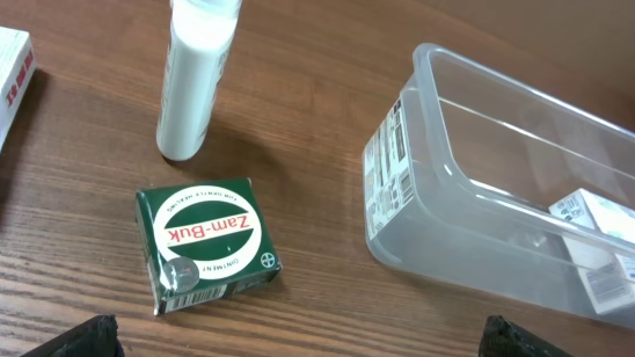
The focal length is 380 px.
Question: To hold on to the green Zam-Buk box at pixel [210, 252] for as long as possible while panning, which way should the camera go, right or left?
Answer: Left

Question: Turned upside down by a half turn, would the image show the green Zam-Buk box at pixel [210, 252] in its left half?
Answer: No

